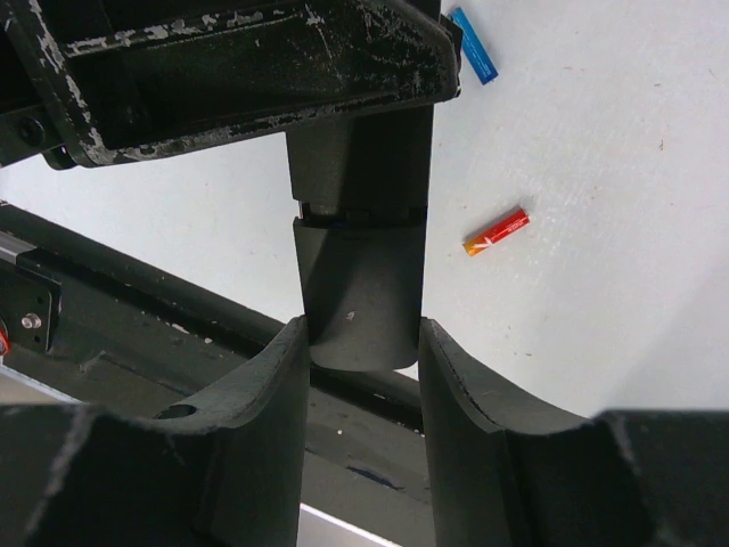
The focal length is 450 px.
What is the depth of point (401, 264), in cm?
13.3
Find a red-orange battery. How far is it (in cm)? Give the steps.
Location: (515, 221)
Endpoints: (466, 251), (526, 214)
Apparent size = √((526 − 466)² + (251 − 214)²) = 70 px
True size ≈ 4.3 cm
Distance from the camera = focal length × true size / apparent size = 450 × 4.3 / 70 = 27.6 cm
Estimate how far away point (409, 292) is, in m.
0.14
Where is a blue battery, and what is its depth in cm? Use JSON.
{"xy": [474, 50], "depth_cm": 24.6}
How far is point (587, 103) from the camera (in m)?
0.25
